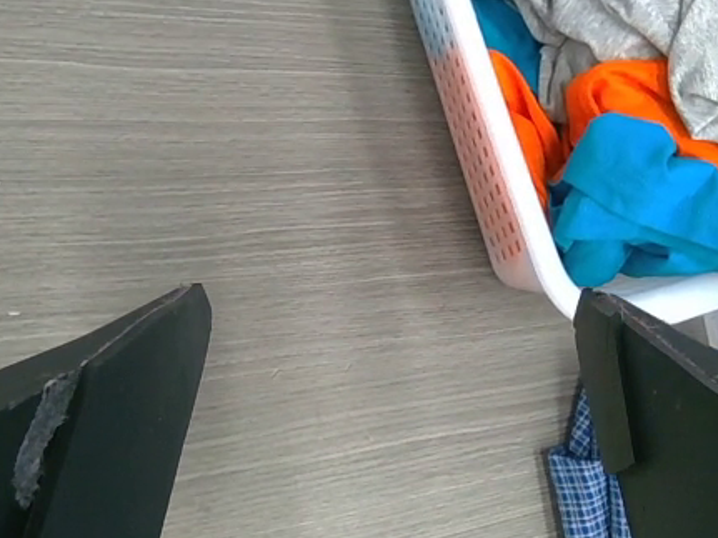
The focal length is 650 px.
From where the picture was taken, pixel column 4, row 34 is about 0.34 meters away.
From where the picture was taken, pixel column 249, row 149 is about 0.37 meters away.
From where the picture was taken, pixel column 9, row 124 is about 0.33 meters away.
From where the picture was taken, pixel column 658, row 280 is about 0.32 meters away.
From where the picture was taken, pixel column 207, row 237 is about 0.35 meters away.
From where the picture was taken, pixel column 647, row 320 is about 0.12 meters away.
